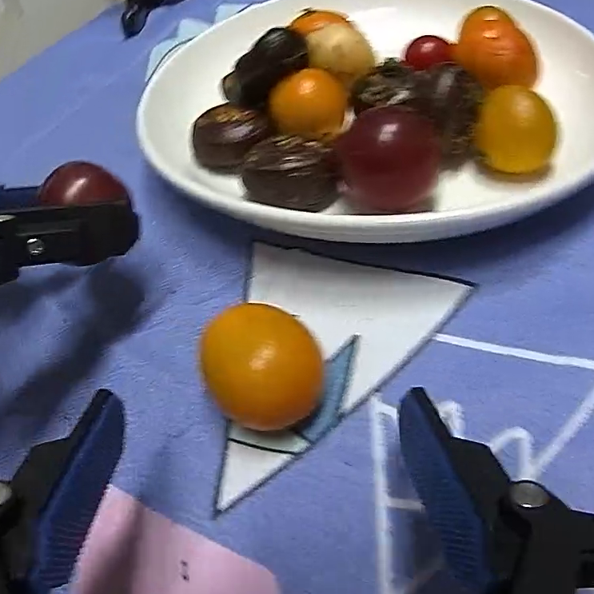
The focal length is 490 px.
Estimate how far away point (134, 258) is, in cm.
21.7
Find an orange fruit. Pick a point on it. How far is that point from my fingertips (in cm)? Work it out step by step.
Where the fingertips would meet: at (267, 406), depth: about 12.9 cm
Orange fruit: at (262, 366), depth: about 13.1 cm
Ahead = object depth - fingertip depth = 13.1 - 12.9 = 0.2 cm
Right of the fingertips: about -0.1 cm
Down from the fingertips: about -1.1 cm
Total distance = sqrt(ahead^2 + right^2 + down^2) = sqrt(0.2^2 + (-0.1)^2 + (-1.1)^2) = 1.1 cm
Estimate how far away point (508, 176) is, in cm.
18.8
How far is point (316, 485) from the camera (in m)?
0.133
